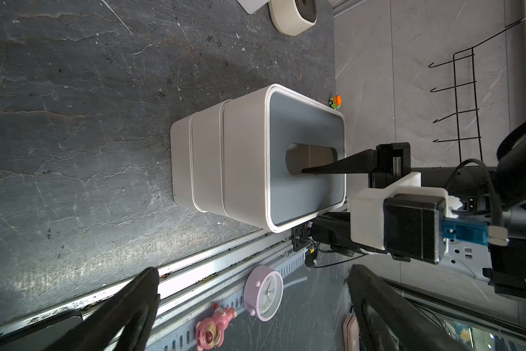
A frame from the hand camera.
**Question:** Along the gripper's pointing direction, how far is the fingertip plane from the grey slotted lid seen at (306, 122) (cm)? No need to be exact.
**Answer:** 14

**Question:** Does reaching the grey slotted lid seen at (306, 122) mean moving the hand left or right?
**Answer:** right

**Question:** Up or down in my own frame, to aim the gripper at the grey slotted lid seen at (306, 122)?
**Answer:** up

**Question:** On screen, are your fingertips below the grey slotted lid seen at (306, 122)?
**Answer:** yes

